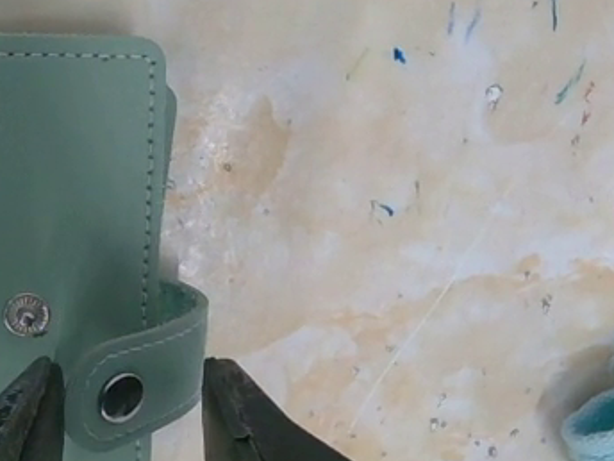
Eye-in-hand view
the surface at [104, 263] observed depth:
5.7 inches.
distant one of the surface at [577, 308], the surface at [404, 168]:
The surface at [577, 308].
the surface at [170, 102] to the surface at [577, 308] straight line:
4.8 inches.
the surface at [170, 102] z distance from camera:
6.1 inches.
